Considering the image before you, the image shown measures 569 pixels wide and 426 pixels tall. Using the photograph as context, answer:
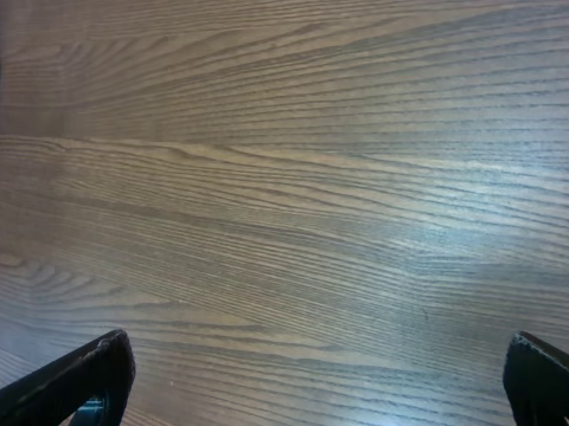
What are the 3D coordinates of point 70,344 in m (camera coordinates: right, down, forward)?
(-0.251, 0.156, 0.473)

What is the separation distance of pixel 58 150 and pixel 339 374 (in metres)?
0.44

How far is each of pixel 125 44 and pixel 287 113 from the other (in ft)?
0.80

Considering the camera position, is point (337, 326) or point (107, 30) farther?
point (107, 30)

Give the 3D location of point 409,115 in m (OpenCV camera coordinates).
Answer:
(0.103, -0.080, 0.306)

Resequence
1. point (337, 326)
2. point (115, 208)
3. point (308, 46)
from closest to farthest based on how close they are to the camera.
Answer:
point (337, 326)
point (308, 46)
point (115, 208)

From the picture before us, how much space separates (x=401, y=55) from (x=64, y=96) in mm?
427

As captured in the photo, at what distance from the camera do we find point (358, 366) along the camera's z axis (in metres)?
0.31

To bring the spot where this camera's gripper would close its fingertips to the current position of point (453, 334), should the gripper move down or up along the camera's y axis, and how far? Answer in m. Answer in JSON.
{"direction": "down", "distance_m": 0.057}

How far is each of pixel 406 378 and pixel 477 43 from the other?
268 mm

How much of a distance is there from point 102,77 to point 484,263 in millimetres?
468

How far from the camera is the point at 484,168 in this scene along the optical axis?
27.7 cm

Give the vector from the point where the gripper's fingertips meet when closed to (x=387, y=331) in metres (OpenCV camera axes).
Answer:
(0.075, 0.061, 0.208)

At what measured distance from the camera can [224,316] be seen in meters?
0.38

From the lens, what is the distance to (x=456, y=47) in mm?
292

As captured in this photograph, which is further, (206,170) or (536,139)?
(206,170)

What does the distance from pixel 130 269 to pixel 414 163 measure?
0.32 meters

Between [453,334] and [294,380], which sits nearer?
[453,334]

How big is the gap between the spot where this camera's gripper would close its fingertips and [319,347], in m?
0.25

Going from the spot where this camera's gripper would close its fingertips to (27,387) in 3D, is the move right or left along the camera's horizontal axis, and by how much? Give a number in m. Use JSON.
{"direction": "left", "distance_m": 0.051}

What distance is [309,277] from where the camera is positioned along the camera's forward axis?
13.26 inches

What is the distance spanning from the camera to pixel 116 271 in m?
0.45

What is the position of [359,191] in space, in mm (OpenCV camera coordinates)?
(64, -18, 321)

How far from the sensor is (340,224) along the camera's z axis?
0.33m

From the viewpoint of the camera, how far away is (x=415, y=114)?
0.997 feet

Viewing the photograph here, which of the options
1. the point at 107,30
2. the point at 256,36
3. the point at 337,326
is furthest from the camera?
the point at 107,30

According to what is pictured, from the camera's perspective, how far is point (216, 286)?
0.38m
